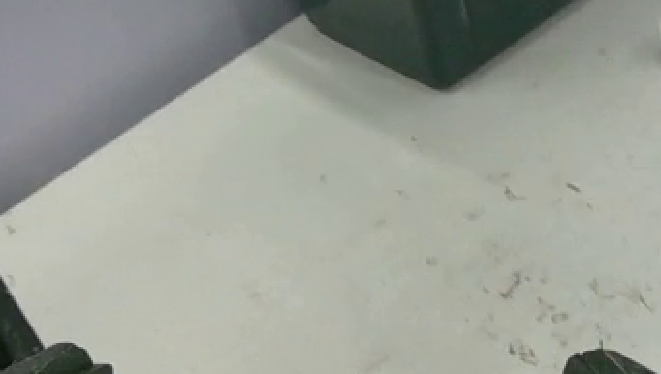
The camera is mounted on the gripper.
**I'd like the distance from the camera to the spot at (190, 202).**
Approx. 69.2 cm

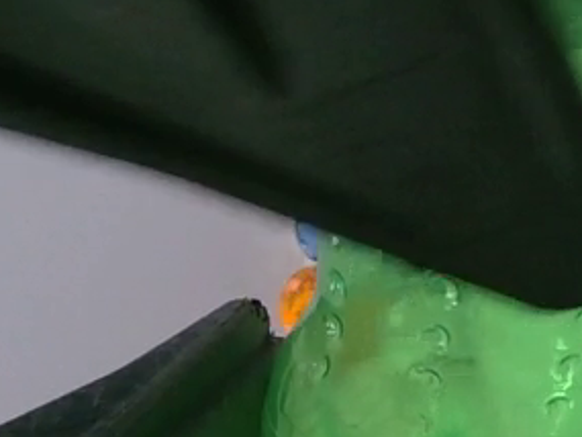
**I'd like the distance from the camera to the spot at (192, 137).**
Approx. 7.6 cm

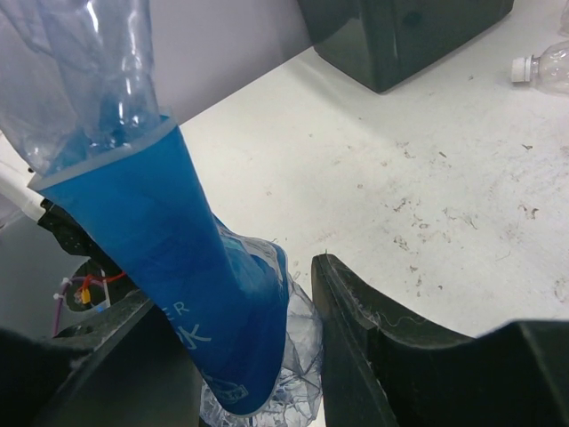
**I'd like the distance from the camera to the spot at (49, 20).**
Approx. 5.8 cm

